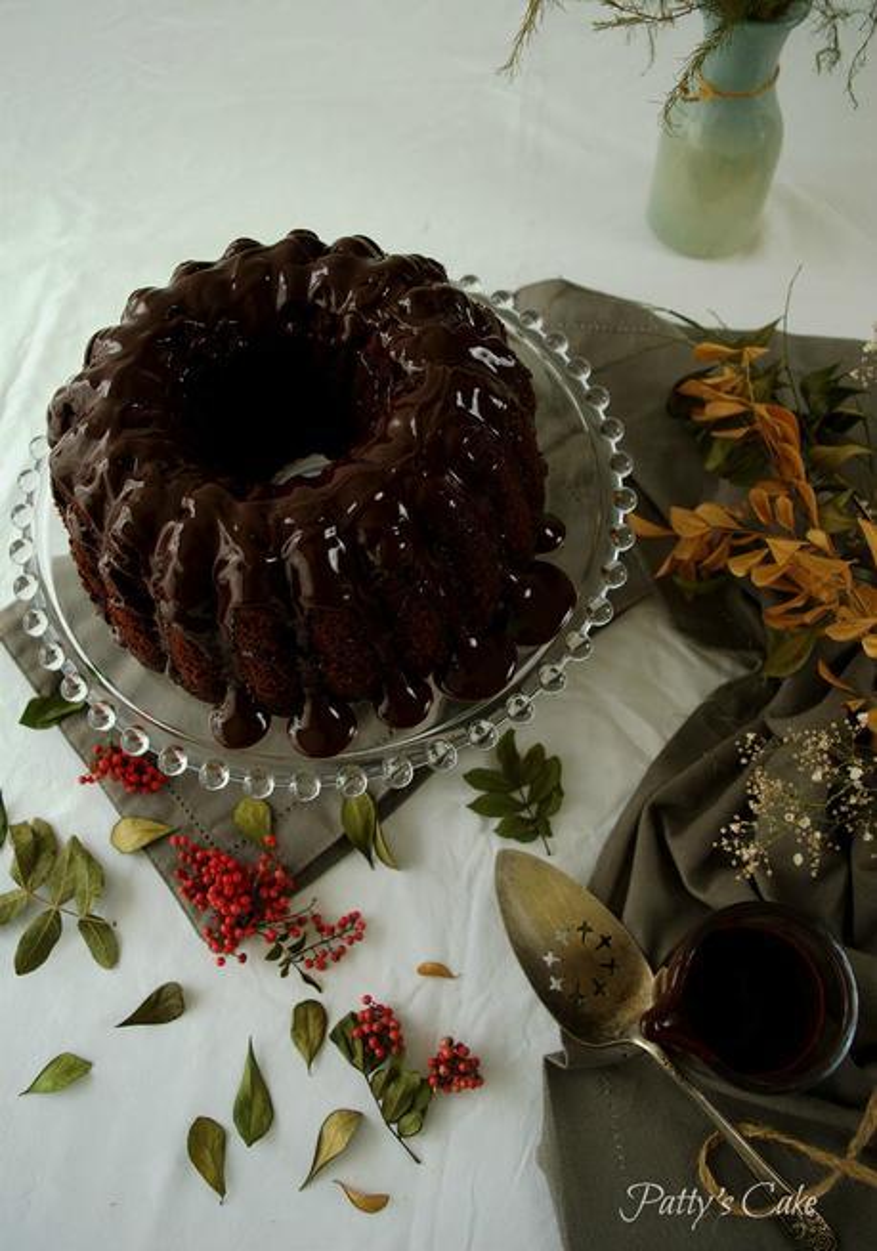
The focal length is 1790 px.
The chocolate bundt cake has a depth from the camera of 82.1 cm.
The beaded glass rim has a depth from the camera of 85.6 cm.
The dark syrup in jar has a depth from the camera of 84.9 cm.
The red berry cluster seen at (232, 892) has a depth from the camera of 90.8 cm.
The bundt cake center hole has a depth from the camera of 93.9 cm.
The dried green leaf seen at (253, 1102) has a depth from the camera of 88.8 cm.
